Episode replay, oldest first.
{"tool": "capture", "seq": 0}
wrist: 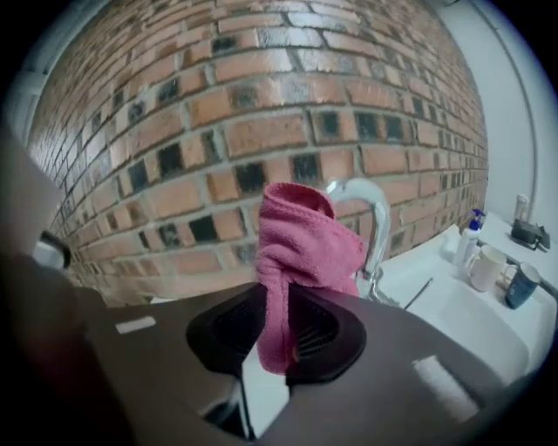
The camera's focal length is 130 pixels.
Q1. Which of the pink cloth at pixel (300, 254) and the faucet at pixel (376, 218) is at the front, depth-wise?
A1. The pink cloth

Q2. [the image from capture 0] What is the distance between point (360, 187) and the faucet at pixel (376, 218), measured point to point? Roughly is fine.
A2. Around 0.05 meters

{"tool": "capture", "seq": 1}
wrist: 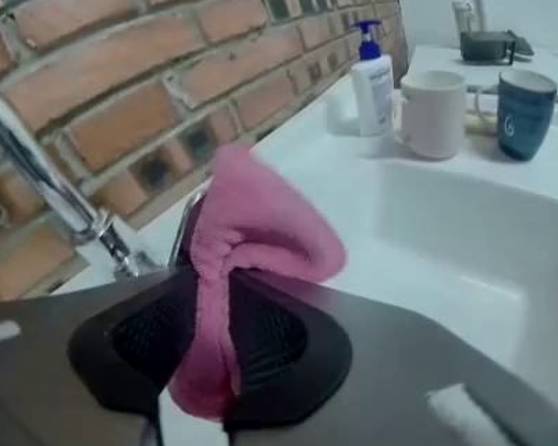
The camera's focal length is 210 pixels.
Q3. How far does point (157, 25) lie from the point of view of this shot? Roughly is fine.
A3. Around 0.12 meters

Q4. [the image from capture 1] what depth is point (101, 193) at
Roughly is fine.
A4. Around 0.15 meters

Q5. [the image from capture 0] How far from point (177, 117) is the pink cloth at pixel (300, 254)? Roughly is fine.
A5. Around 0.24 meters

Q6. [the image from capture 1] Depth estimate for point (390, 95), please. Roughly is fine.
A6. Around 0.27 meters

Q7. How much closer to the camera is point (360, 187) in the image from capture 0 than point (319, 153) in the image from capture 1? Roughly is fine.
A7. 0.20 meters

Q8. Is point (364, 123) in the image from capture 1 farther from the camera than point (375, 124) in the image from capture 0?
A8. Yes

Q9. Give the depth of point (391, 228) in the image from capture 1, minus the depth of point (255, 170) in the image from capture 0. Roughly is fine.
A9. 0.06 meters

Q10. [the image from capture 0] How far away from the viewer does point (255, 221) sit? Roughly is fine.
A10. Around 0.20 meters

